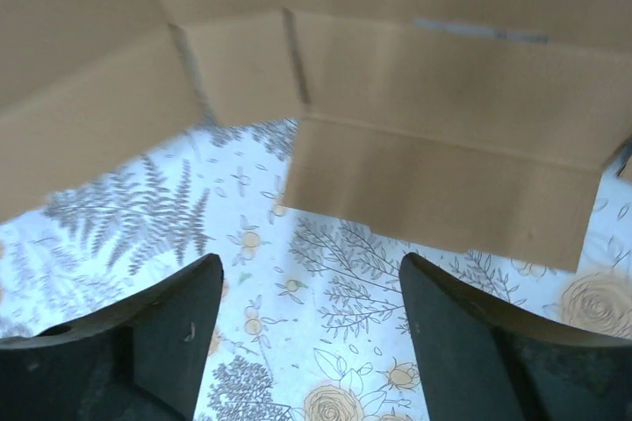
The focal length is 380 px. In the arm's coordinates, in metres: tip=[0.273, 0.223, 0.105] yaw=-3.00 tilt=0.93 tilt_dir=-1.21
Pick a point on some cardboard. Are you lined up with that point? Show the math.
Cardboard: at (64, 89)
Spot straight below the gripper: (356, 246)
Error right in the picture ~ -0.133 m
Error up in the picture ~ 0.085 m
Picture right, in the arm's axes = (cos(yaw), sin(yaw)) = (cos(-3.00), sin(-3.00)) = (-0.990, -0.141)
Picture up, in the arm's axes = (-sin(yaw), cos(yaw)) = (0.141, -0.990)
Move = error right * picture right + error up * picture up = -0.133 * (-0.990, -0.141) + 0.085 * (0.141, -0.990) = (0.144, -0.065) m
Target = tip + move = (0.273, 0.223) + (0.144, -0.065) = (0.417, 0.158) m
Distance to move = sqrt(0.144**2 + (-0.065)**2) = 0.158 m
Lined up (within 0.02 m)? 0.158 >= 0.02, so no
